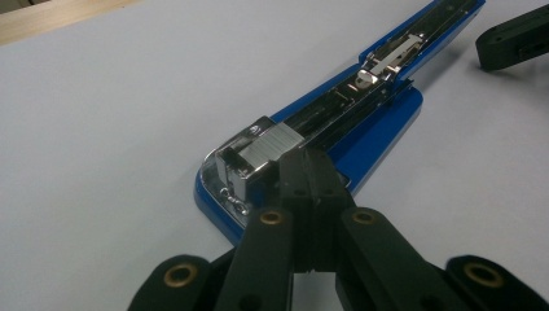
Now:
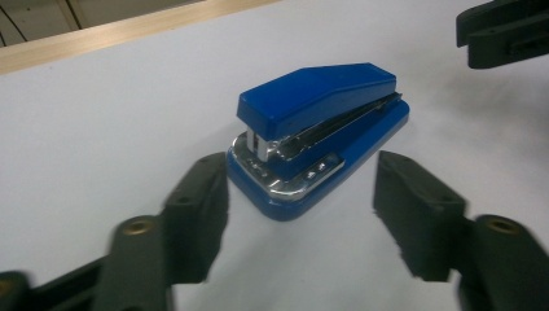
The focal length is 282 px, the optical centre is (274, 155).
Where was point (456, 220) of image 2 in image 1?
on the gripper
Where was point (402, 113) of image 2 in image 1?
[415, 105]
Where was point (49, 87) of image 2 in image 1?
out of view
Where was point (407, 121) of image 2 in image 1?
[420, 112]
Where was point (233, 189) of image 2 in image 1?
[206, 226]
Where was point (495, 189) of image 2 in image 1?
[535, 200]
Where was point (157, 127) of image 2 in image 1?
[104, 142]
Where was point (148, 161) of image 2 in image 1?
[92, 192]
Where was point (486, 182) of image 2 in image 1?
[523, 190]
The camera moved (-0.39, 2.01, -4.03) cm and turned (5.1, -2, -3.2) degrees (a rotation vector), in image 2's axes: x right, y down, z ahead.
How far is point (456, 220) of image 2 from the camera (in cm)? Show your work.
Same point in image 1: it moves with the camera, so can't triangulate
Estimated depth ~ 6.8 cm
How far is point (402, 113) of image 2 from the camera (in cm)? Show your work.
Same point in image 1: (415, 105)
Lens distortion: small
With the camera's turn undone = (415, 105) rotated by (-5.1, 2, 3.2) degrees = (428, 138)
Disparity in x = 428 - 402 = 26 px
Pixels from centre = 428 - 274 = 154 px
Depth = (focal length * move right - pixels from centre * move ahead) / disparity = (282 * (-0.39) - 154 * (-4.03)) / 26 = (-109.98 - (-620.62)) / 26 = 510.64 / 26 = 19.6 cm
